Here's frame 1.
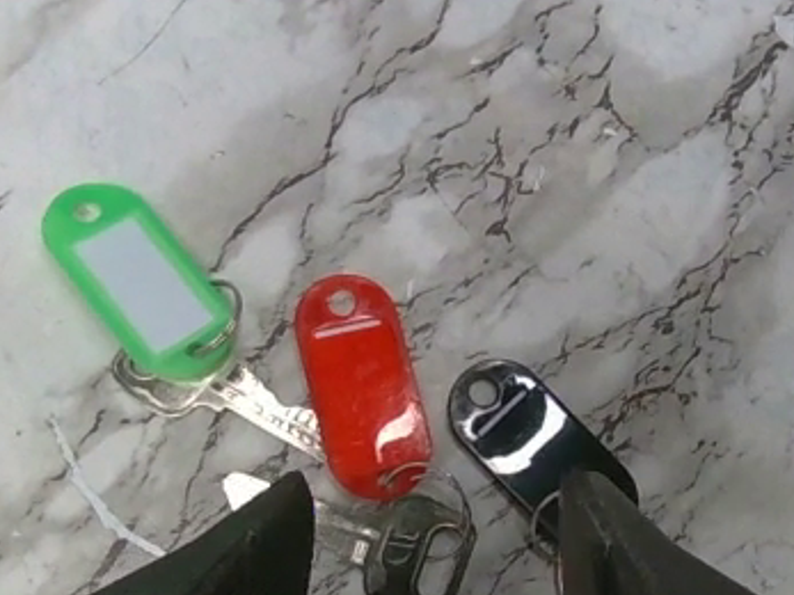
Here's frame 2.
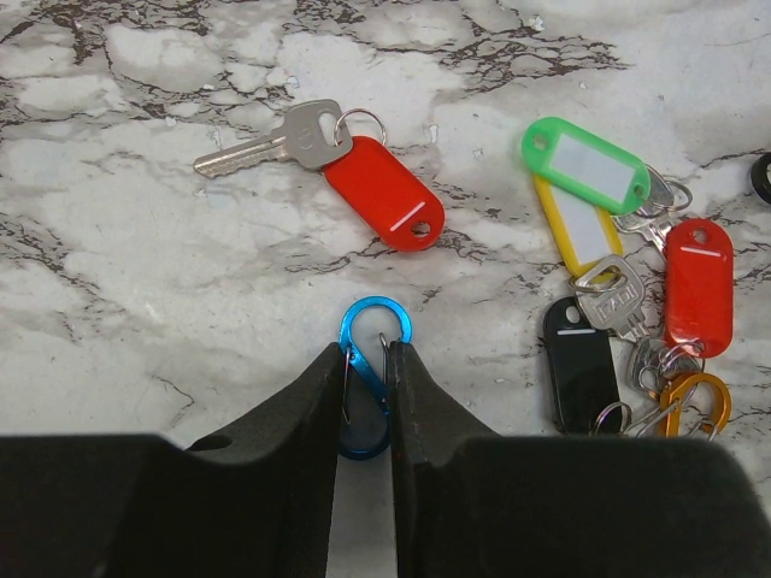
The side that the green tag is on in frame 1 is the left.
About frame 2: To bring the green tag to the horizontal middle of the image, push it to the left.
